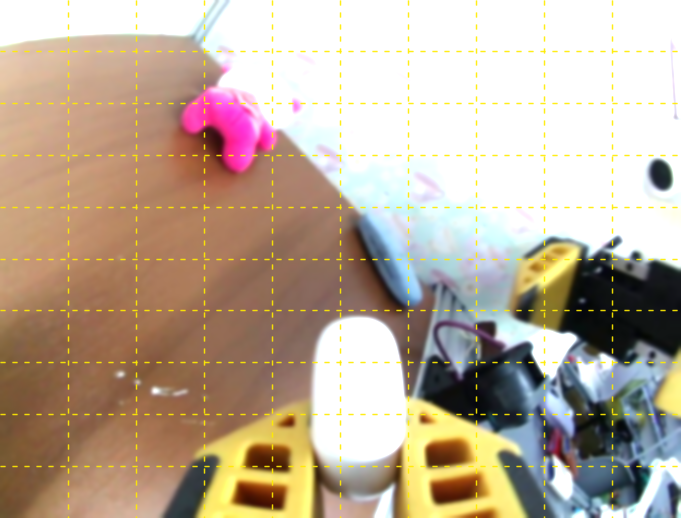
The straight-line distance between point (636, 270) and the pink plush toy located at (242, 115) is 419 millimeters.
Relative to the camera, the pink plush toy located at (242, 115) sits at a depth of 394 millimeters.
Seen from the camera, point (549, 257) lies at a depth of 189 millimeters.
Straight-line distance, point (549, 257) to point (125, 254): 315 millimeters.
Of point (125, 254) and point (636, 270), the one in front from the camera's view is point (636, 270).
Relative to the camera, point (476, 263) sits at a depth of 647 millimeters.
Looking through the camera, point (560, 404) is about 656 millimeters away.
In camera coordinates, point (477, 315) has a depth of 678 millimeters.
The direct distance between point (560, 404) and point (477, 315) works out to 328 millimeters.
